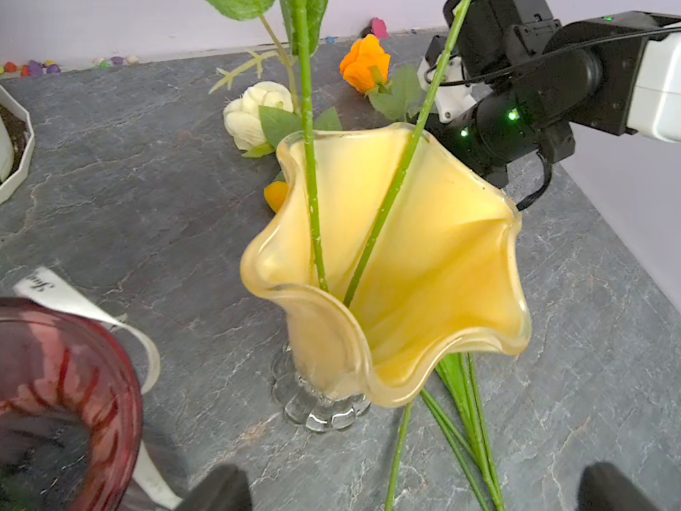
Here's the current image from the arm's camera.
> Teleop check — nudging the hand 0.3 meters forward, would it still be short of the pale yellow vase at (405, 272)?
No.
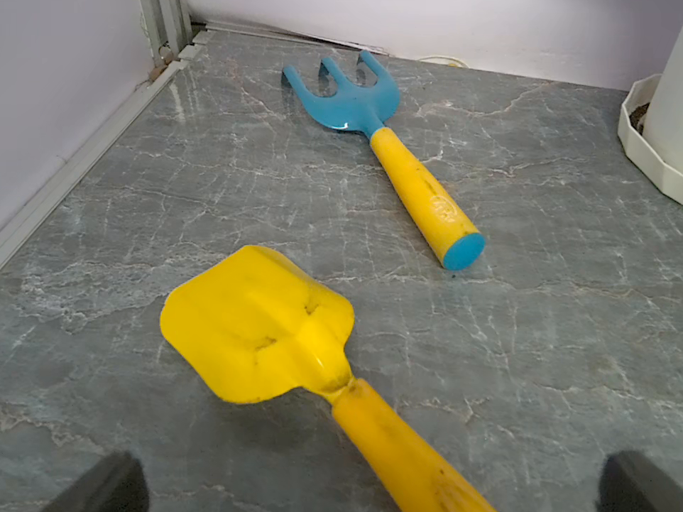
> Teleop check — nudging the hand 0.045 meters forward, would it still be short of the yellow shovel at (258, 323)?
Yes.
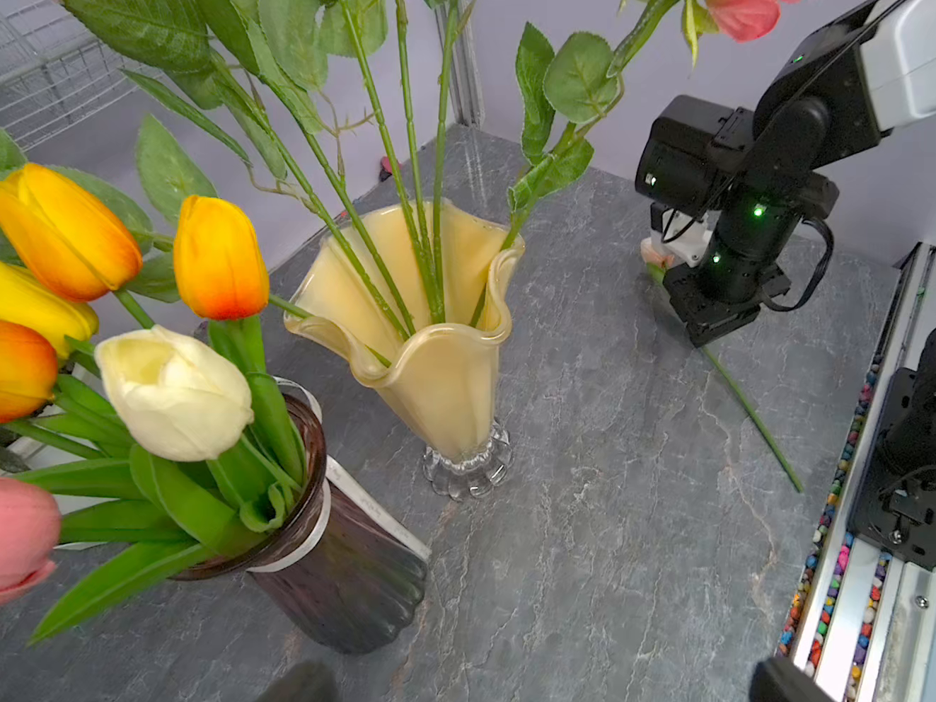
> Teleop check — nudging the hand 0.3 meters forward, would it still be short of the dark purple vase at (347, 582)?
No.
